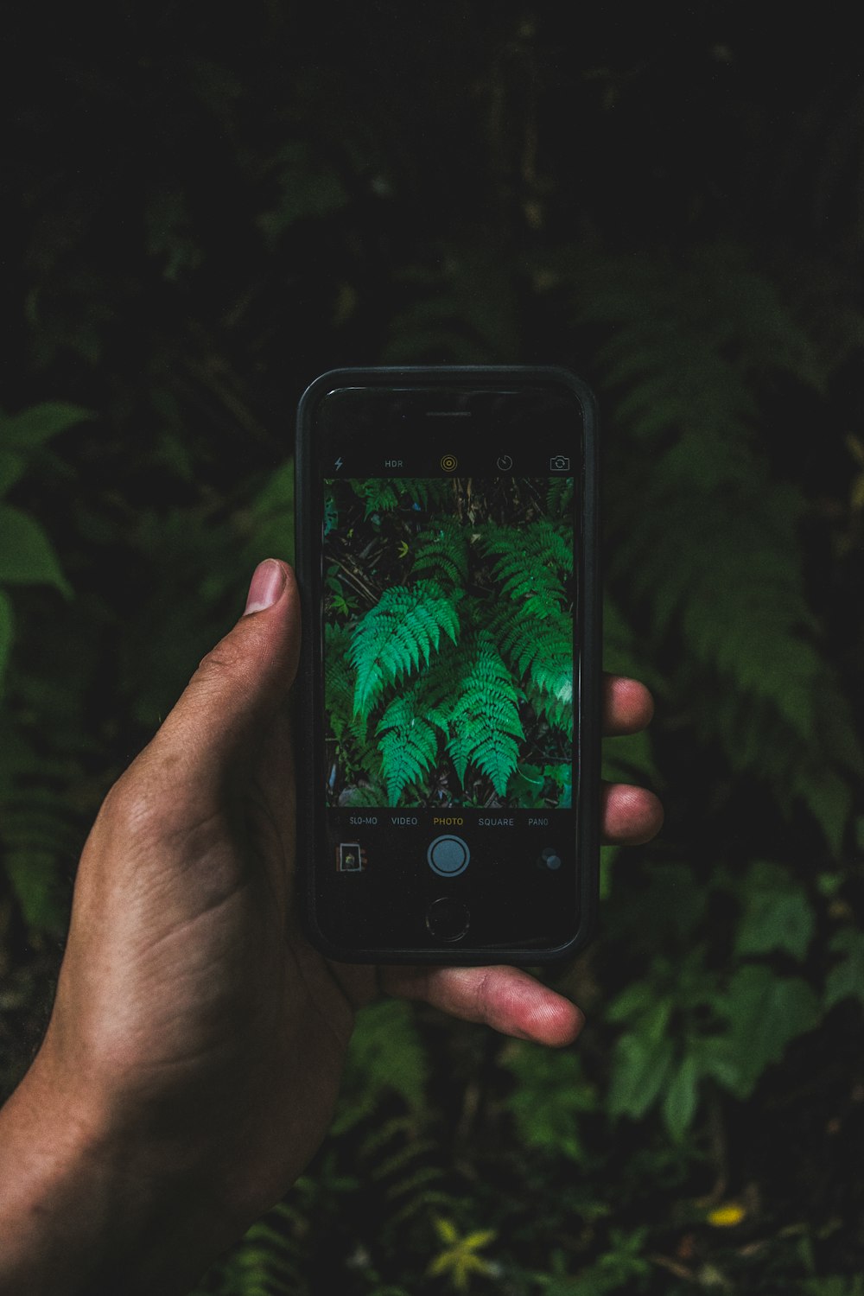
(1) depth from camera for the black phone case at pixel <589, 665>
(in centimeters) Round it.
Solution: That's 35 centimeters.
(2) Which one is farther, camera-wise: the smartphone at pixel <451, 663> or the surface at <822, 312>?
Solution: The surface at <822, 312>, it's more distant.
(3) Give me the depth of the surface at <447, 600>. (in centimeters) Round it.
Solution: Looks like 34 centimeters.
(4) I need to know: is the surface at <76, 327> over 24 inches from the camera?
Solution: No
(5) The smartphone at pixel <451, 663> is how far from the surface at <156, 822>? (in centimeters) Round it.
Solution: I'd say 8 centimeters.
